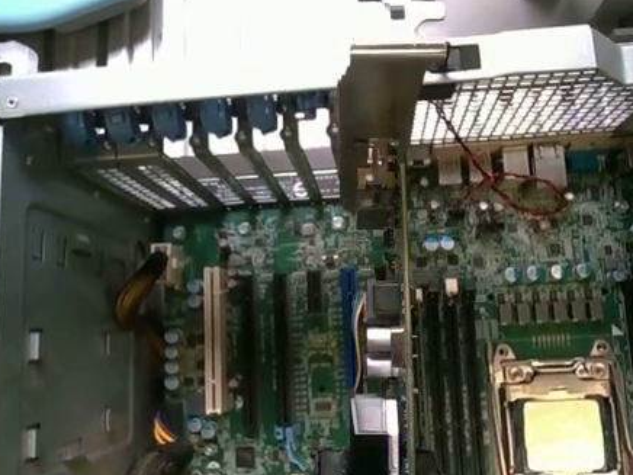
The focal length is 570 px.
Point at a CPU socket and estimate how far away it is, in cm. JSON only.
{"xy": [566, 458], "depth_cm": 31.6}
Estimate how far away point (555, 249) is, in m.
0.34
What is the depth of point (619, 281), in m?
0.33
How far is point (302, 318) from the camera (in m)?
0.35
